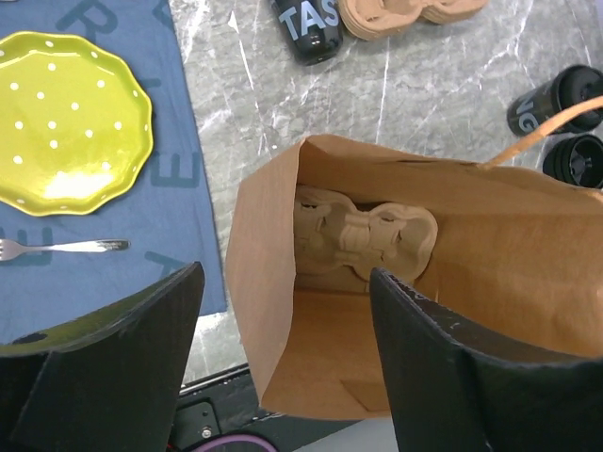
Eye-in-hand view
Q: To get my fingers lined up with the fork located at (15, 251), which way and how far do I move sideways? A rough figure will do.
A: 304 mm to the left.
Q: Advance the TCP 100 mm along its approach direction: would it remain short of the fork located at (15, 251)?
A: Yes.
